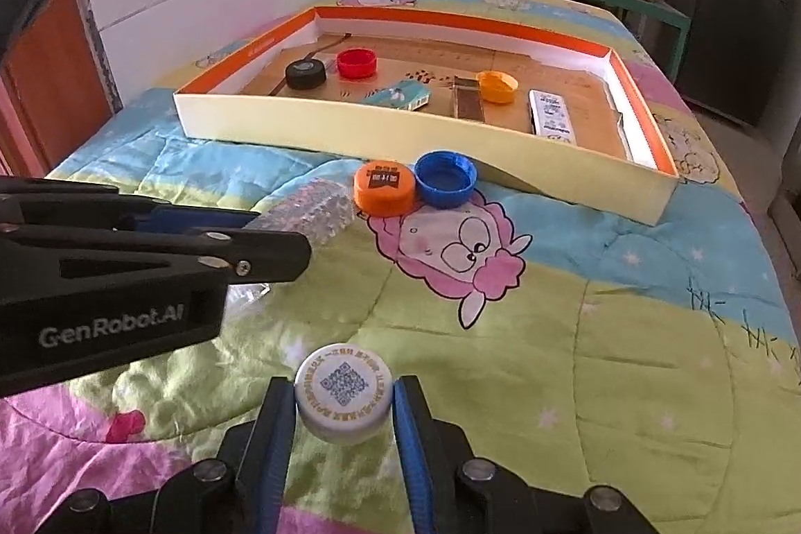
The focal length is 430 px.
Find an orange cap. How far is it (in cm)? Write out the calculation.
Position in the image: (383, 183)
Endpoints: (354, 189), (415, 189)
Span in pixels = 415 - 354 = 61 px
Actual span ≈ 2.8 cm
Depth = focal length · actual span / span in pixels = 430 · 2.8 / 61 = 19.7 cm
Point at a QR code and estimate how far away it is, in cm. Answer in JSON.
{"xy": [344, 383], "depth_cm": 12.1}
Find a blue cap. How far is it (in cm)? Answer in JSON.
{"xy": [445, 174], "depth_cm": 20.8}
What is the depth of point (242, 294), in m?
0.17
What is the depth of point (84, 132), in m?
0.29
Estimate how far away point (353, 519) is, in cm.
11.2
